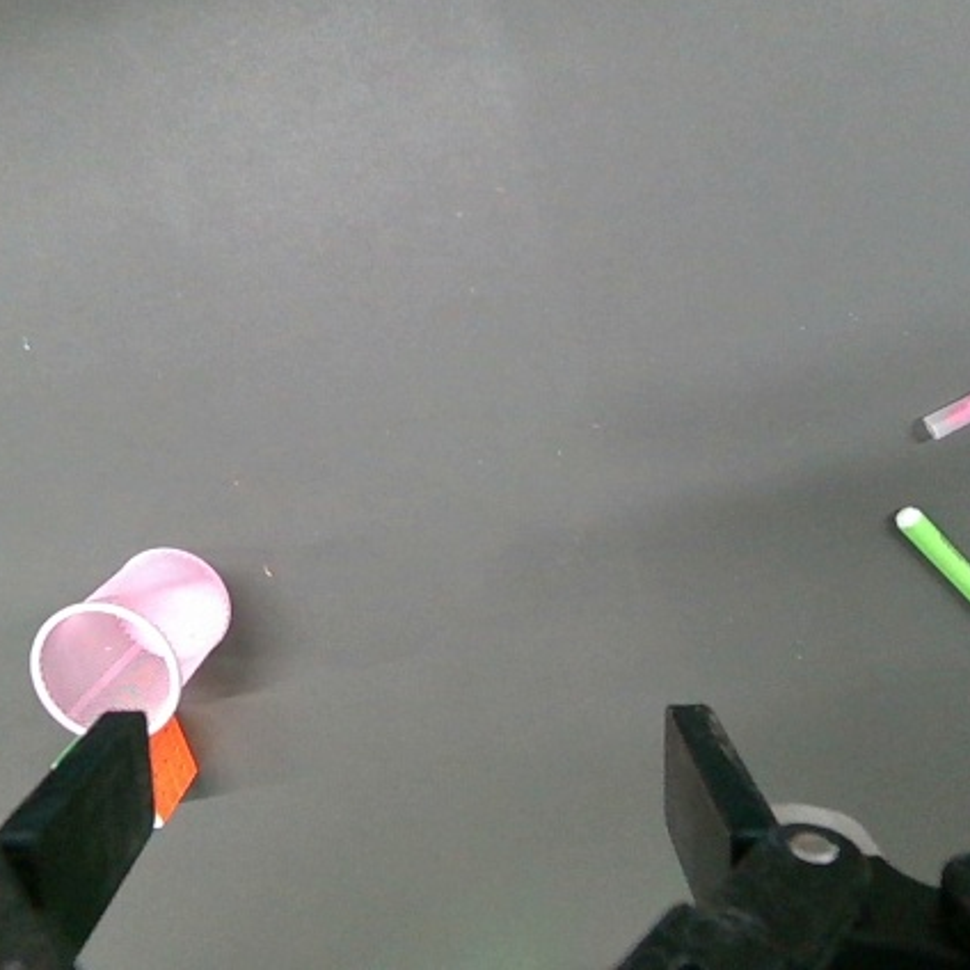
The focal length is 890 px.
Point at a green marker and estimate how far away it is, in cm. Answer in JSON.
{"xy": [913, 525], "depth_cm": 52.8}
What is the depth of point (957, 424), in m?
0.52
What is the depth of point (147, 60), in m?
0.51
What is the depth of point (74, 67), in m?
0.52
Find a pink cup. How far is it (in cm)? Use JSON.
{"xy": [122, 650], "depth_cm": 55.6}
